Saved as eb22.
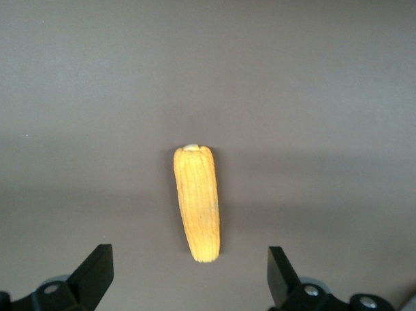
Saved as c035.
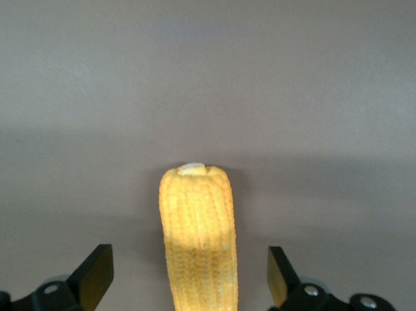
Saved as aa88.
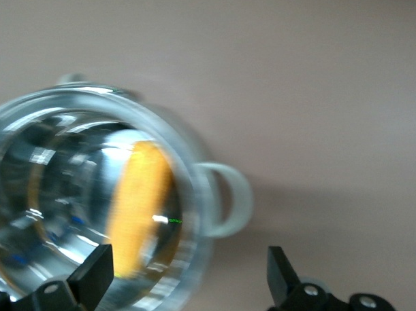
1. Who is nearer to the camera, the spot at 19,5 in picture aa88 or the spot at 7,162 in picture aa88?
It's the spot at 7,162 in picture aa88.
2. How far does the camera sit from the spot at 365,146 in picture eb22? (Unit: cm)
It's about 35.0 cm away.
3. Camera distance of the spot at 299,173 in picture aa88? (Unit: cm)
Maybe 36.3 cm.
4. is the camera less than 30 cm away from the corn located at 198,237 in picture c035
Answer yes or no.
yes
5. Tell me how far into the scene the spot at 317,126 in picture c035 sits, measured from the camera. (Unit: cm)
Maybe 19.7 cm.
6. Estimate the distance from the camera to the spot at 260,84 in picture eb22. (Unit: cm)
Estimated at 33.9 cm.
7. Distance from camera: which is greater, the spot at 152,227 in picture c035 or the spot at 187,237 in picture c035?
The spot at 152,227 in picture c035.
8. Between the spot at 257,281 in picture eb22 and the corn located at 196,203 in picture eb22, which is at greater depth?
The spot at 257,281 in picture eb22 is further.
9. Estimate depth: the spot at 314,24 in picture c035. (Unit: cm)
Roughly 18.7 cm.
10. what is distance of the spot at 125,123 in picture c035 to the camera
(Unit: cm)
Roughly 20.1 cm from the viewpoint.
